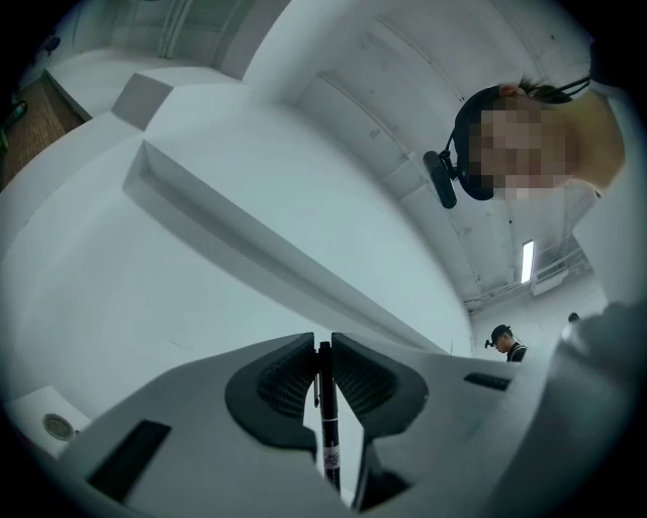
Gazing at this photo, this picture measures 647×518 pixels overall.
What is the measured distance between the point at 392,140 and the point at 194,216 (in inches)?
75.66

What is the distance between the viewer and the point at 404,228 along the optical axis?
1.520 m

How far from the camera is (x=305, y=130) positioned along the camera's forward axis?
3.599ft

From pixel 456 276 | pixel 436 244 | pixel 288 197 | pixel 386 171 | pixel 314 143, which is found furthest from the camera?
pixel 456 276

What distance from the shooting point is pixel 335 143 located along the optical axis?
1384 millimetres

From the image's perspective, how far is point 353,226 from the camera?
0.830m

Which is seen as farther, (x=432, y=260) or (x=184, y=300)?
(x=432, y=260)

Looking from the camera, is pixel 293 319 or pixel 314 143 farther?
pixel 314 143

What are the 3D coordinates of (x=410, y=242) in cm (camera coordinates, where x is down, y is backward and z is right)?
(-17.2, -144.1, 91.3)

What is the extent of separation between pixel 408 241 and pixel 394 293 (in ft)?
2.724

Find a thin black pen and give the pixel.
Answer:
[325, 406]

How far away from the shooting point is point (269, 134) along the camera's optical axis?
74.0 centimetres

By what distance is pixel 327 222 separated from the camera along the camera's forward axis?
2.290ft

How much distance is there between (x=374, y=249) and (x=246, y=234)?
68.8 cm

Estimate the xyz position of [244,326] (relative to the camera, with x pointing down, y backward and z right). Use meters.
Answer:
(0.228, -0.459, -0.263)

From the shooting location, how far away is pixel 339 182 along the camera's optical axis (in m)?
0.970

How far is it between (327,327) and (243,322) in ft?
1.174

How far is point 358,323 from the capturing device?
2.538ft
